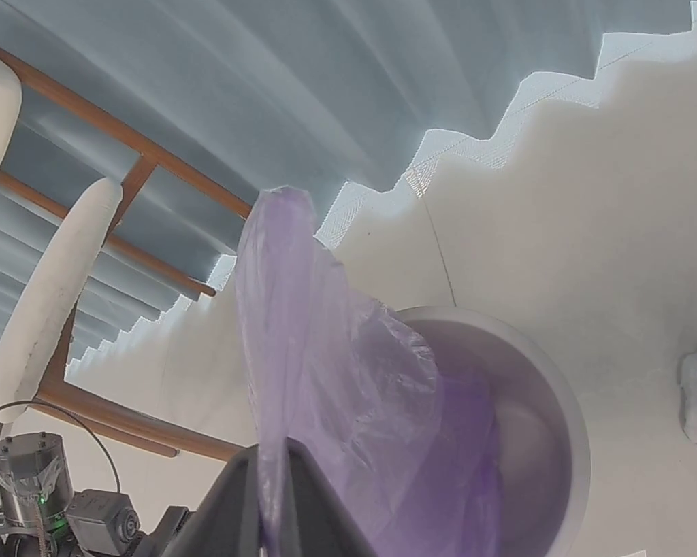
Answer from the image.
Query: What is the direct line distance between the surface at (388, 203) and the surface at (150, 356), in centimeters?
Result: About 84.5 cm.
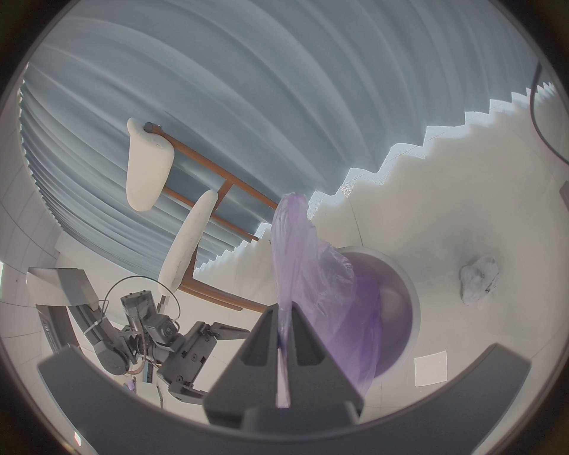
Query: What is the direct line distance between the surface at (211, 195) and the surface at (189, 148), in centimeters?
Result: About 18.6 cm.
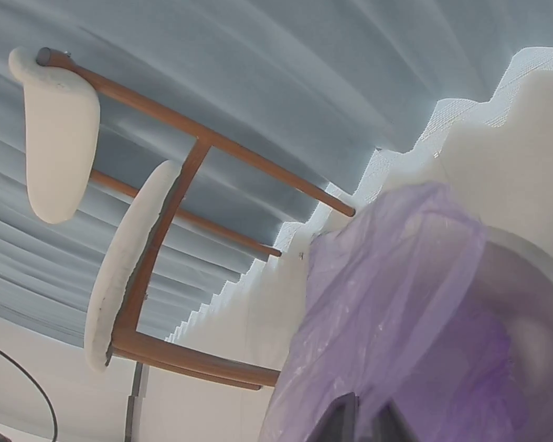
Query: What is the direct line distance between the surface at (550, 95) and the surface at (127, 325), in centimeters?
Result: About 79.6 cm.
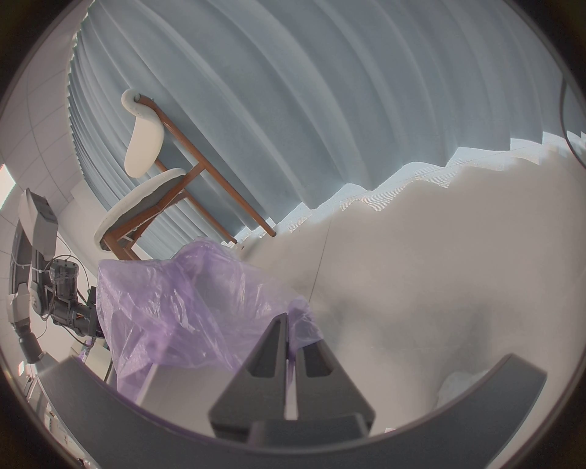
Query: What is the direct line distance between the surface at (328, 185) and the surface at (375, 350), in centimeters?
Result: About 47.1 cm.
